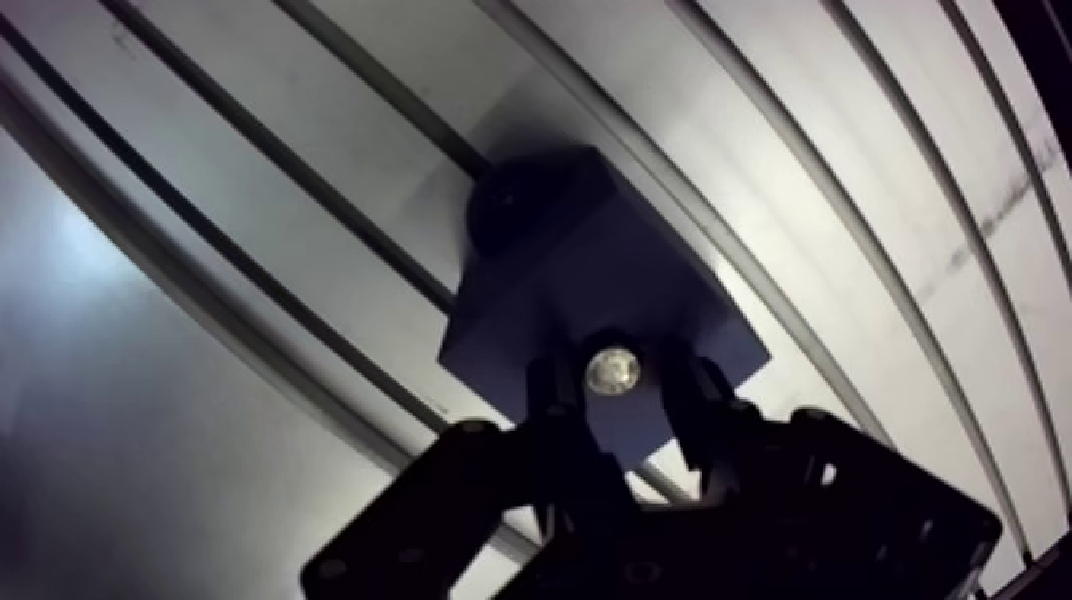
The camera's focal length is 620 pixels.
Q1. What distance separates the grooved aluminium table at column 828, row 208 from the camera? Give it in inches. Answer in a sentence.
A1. From the lens, the grooved aluminium table at column 828, row 208 is about 9.0 inches away.

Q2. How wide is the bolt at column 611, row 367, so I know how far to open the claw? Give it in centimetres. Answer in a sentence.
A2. From the image, the width of the bolt at column 611, row 367 is estimated at 1.7 centimetres.

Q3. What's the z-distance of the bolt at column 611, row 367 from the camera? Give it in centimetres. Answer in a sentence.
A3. From the viewpoint of this photo, the bolt at column 611, row 367 is 18.3 centimetres away.

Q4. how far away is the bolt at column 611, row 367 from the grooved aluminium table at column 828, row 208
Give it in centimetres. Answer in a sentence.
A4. The distance separating the grooved aluminium table at column 828, row 208 and the bolt at column 611, row 367 is roughly 12.7 centimetres.

